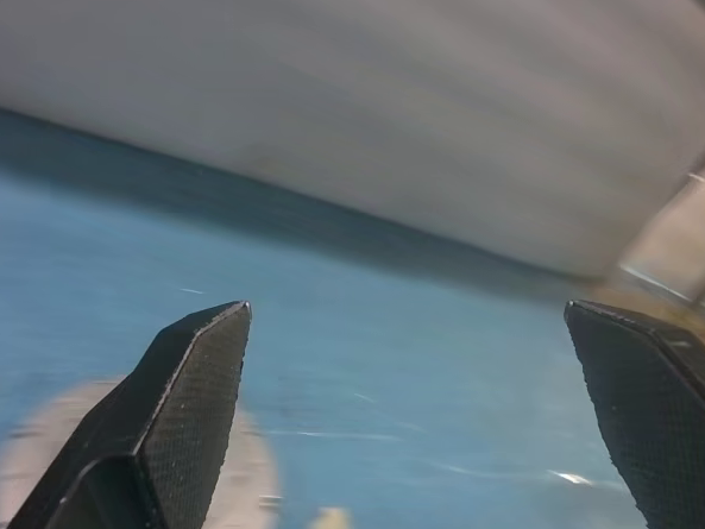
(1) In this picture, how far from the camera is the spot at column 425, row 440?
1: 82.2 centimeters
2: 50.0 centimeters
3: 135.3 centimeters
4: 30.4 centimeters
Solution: 4
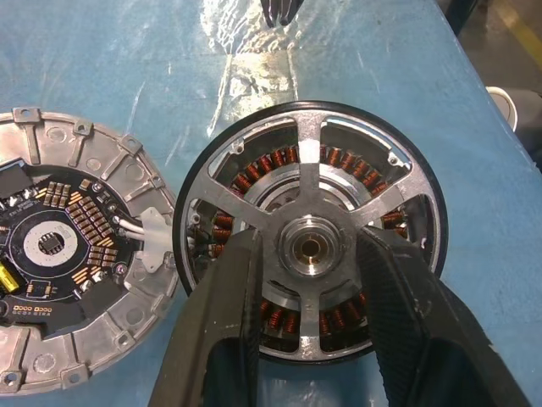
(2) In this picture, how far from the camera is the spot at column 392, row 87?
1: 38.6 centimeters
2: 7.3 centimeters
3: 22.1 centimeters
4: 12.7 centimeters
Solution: 3
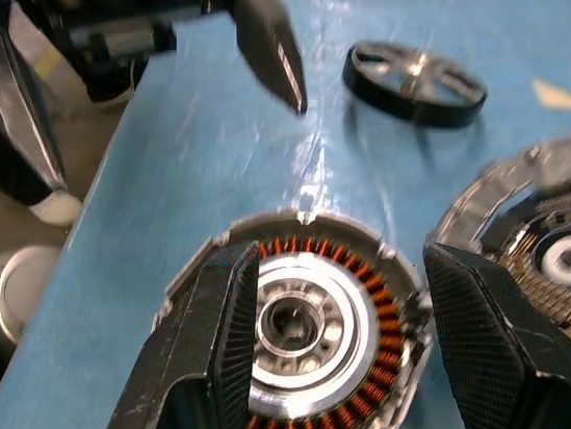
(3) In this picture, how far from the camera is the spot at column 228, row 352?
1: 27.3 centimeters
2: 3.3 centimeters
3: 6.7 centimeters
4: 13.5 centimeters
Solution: 3
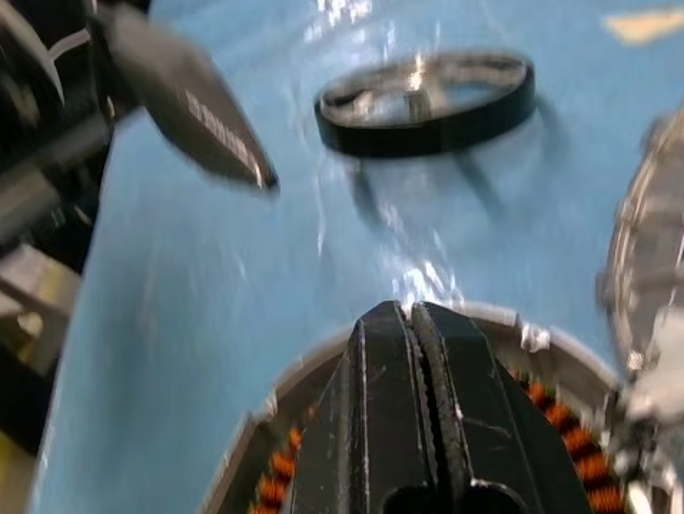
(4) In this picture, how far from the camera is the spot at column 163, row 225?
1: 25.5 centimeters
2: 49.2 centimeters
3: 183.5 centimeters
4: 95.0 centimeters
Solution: 1
